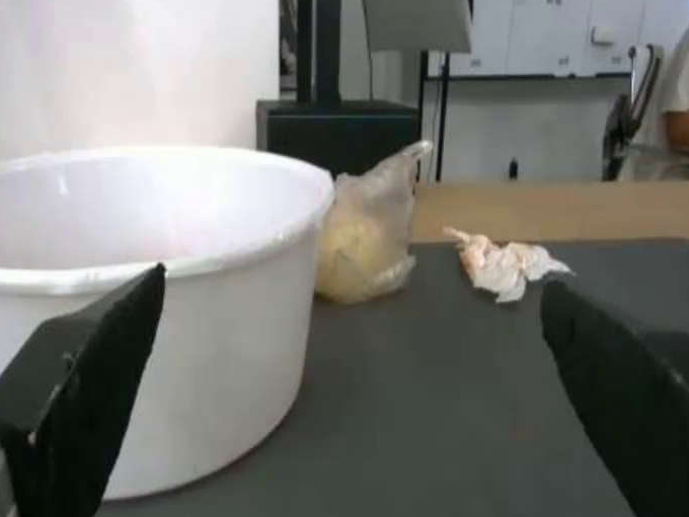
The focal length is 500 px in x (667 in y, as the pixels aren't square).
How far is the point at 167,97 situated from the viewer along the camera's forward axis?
0.73m

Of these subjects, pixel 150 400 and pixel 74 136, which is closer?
pixel 150 400

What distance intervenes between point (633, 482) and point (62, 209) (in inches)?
13.38

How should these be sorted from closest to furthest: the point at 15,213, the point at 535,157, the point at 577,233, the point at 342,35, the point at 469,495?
the point at 469,495 < the point at 15,213 < the point at 577,233 < the point at 342,35 < the point at 535,157

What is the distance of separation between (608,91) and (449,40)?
1.96 m

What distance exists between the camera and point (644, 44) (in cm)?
303.0

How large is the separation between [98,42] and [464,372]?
0.65 metres

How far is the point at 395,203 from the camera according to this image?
410 millimetres

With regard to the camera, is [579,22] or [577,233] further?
[579,22]

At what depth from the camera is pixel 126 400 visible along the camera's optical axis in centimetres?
10.1

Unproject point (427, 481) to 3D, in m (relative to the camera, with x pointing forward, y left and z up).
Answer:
(0.230, -0.039, -0.079)

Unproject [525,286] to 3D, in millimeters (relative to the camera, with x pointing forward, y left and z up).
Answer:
(397, -142, -17)

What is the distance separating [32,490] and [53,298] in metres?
0.11

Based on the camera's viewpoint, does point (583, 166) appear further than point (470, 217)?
Yes

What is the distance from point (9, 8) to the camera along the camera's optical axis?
671 mm

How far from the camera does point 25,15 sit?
0.68m

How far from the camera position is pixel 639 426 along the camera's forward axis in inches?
3.60

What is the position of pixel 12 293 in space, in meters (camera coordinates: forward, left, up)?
(0.159, 0.113, -0.009)

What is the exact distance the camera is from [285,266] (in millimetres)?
213

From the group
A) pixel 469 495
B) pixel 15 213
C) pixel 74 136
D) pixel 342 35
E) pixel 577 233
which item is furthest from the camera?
pixel 342 35

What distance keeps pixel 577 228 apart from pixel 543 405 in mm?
361

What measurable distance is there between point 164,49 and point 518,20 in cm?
259.2

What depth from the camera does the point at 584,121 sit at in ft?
10.71
